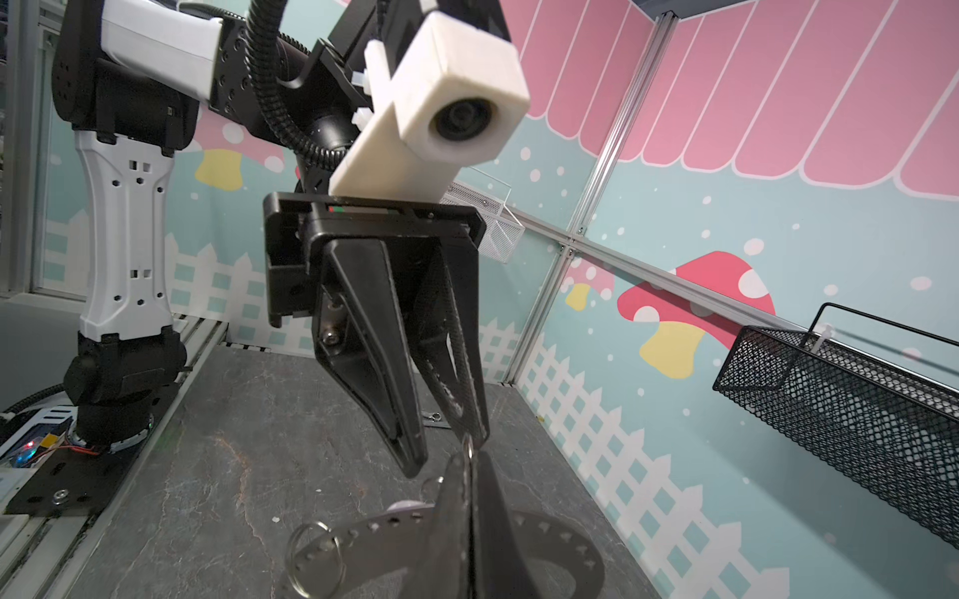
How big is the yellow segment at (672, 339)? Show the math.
Actual size ≈ 9.7 cm
Edges: (662, 373), (678, 322)
Apparent size = √((678 - 662)² + (373 - 322)²) = 53 px
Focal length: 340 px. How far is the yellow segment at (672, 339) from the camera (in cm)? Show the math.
Depth = focal length × actual size / apparent size = 340 × 9.7 / 53 = 62.2 cm
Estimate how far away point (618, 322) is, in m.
0.750
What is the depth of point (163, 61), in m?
0.265
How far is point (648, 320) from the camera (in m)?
0.693
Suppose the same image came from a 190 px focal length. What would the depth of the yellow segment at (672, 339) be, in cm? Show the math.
Depth = focal length × actual size / apparent size = 190 × 9.7 / 53 = 34.8 cm
